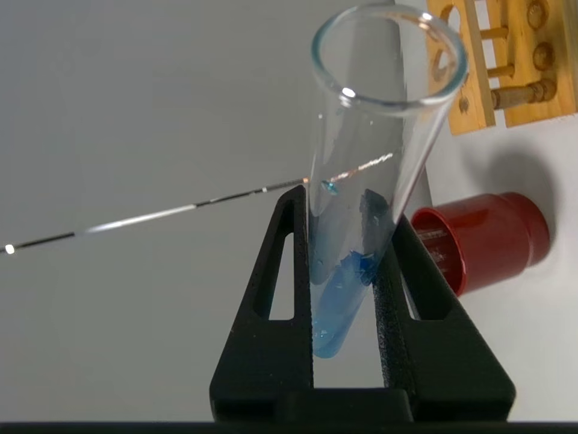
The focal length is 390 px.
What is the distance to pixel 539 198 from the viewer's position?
316 millimetres

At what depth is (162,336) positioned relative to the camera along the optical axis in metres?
0.432

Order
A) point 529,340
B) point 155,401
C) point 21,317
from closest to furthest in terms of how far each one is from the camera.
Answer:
1. point 529,340
2. point 21,317
3. point 155,401

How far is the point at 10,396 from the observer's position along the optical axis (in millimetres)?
405

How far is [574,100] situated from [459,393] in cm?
27.3

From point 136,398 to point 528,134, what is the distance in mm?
468

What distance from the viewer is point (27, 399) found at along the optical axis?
0.409m

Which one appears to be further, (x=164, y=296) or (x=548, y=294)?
(x=164, y=296)

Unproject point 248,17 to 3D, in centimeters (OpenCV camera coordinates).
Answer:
(-4.3, -21.7, 42.1)

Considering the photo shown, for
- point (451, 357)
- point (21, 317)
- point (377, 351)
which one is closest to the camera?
point (451, 357)

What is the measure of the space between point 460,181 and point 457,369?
386 millimetres

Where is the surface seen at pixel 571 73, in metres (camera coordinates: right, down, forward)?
(0.190, -0.097, 0.251)

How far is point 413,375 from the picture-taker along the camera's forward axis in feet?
0.225

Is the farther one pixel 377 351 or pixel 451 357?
pixel 377 351

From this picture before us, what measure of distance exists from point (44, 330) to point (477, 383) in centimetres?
45.2

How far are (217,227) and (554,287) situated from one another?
331 mm

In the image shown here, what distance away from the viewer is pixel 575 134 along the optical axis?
0.888 ft

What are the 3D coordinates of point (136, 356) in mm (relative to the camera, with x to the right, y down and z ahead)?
(-165, 151, 427)

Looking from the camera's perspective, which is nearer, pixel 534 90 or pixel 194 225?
pixel 534 90

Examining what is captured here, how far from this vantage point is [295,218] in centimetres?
11.7

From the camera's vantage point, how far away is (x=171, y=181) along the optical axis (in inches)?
16.54

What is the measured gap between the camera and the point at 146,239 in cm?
42.0

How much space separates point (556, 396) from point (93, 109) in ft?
1.738
